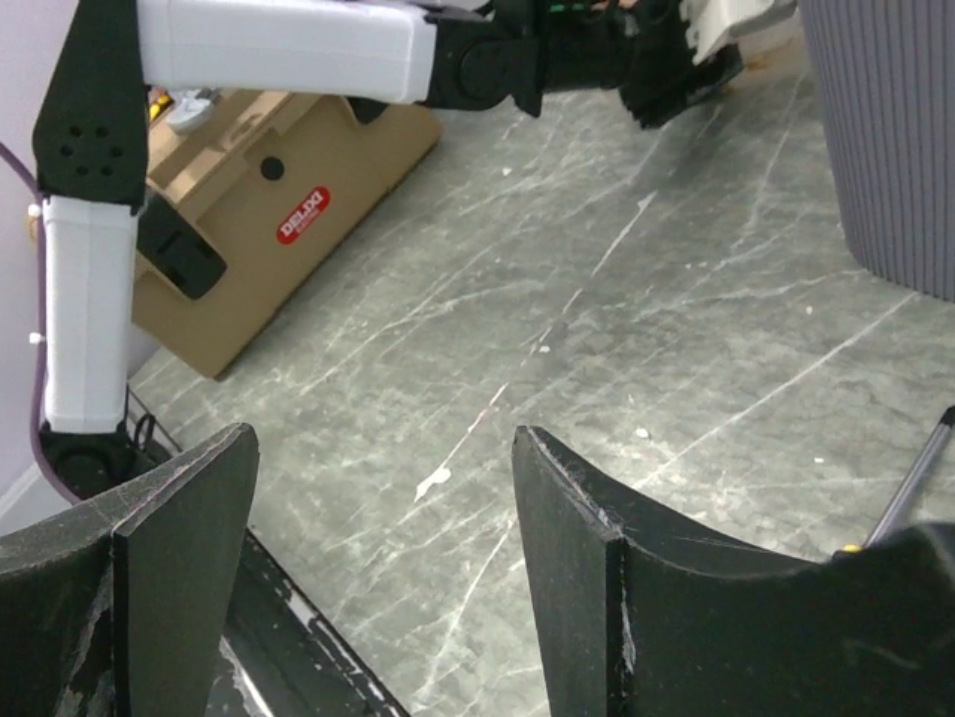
- fingertips to the screwdriver under 50 centimetres?
= yes
